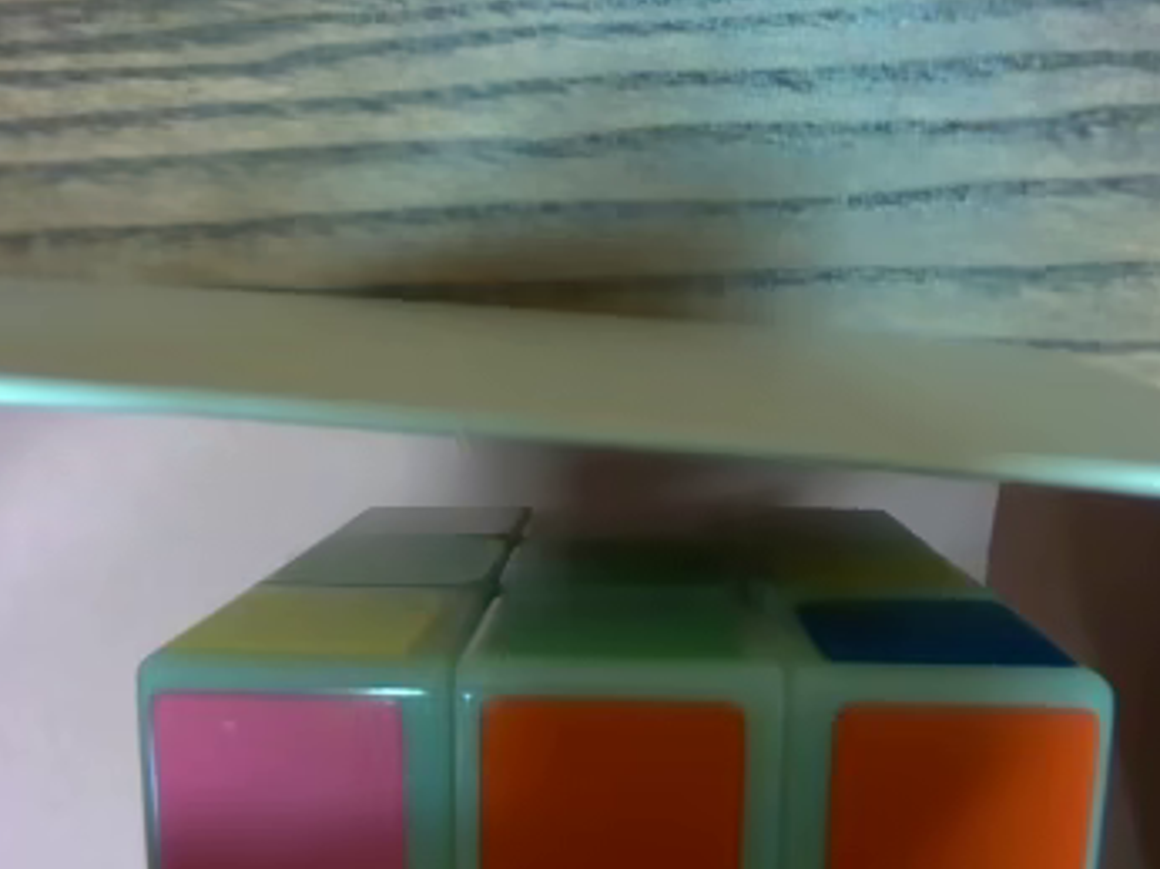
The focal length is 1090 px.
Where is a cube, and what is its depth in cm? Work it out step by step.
Pixel: (300, 686)
Edge pixels: (147, 766), (448, 772)
Span in the image = √((448 − 147)² + (772 − 766)²) = 301 px
Actual span ≈ 1.7 cm
Distance = focal length × actual span ÷ span in the image = 1090 × 1.7 ÷ 301 = 6.2 cm
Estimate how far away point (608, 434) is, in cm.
6.5
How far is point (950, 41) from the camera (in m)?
0.142
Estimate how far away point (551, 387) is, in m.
0.077
